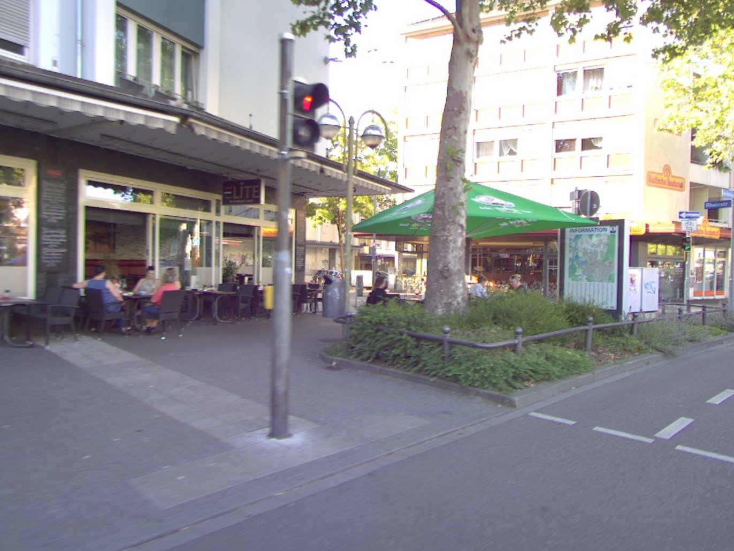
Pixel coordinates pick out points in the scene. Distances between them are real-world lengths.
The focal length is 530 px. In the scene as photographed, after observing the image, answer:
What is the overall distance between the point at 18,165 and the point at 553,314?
29.9ft

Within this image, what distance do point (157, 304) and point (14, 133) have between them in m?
3.63

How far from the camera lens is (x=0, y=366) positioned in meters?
6.76

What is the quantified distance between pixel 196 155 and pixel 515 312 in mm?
7456

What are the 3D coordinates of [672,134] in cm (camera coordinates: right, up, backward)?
(1534, 683, -2714)

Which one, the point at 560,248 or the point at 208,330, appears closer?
the point at 208,330

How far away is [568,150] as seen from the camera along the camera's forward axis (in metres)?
27.7

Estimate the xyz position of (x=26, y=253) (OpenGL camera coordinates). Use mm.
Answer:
(-5890, 362, -8970)

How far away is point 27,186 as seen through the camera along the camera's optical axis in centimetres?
894

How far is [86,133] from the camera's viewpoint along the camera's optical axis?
9.40 metres

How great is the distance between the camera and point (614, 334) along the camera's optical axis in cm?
957

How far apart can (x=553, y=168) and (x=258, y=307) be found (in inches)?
737

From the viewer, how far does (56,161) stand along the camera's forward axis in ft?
30.6

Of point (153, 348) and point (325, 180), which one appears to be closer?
point (153, 348)

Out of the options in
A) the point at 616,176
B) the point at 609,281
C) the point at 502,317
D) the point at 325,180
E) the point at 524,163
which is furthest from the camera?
the point at 524,163

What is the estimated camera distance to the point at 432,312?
8646mm

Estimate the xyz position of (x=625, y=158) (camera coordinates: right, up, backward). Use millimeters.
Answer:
(12515, 5448, -26140)

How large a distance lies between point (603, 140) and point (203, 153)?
22020 millimetres

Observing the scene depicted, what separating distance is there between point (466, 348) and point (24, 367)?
5.65 m

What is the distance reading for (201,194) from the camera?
12.8m

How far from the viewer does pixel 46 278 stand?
9322mm

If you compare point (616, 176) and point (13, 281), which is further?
point (616, 176)

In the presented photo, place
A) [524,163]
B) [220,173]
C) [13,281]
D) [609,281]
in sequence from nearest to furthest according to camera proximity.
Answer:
[13,281] < [609,281] < [220,173] < [524,163]
